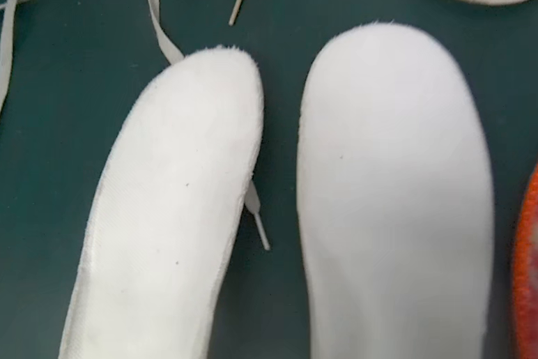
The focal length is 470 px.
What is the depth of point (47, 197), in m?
0.266
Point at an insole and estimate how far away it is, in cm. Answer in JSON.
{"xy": [391, 159], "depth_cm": 20.8}
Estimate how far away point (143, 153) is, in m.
0.210
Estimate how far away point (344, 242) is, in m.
0.204
